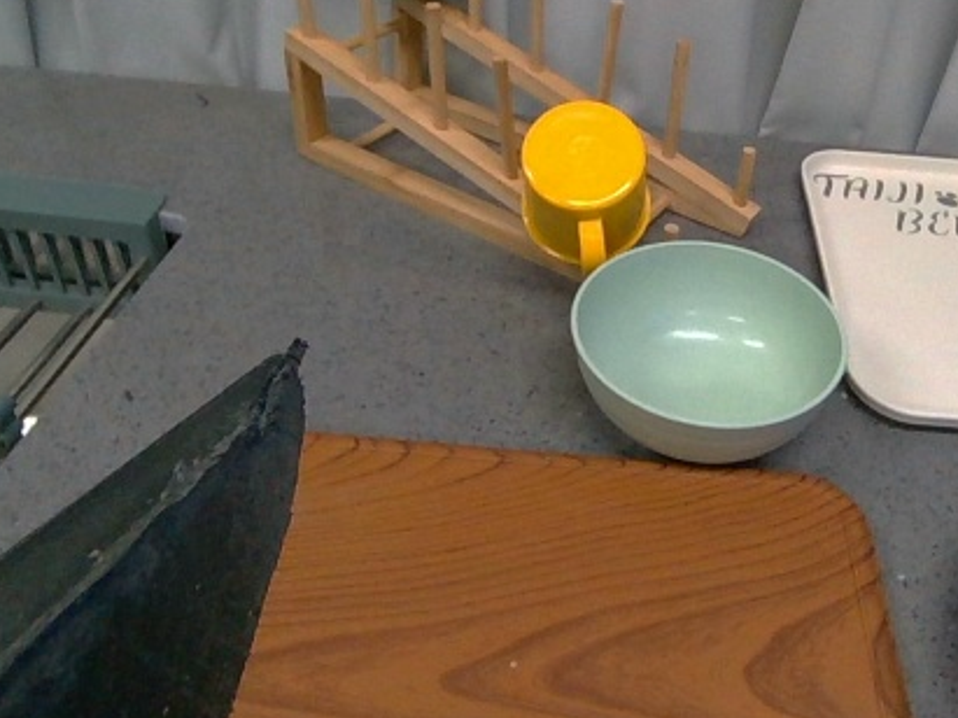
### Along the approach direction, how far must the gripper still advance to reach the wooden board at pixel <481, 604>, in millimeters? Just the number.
174

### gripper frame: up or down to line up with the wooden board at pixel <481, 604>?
down

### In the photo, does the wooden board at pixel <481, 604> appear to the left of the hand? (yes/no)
yes

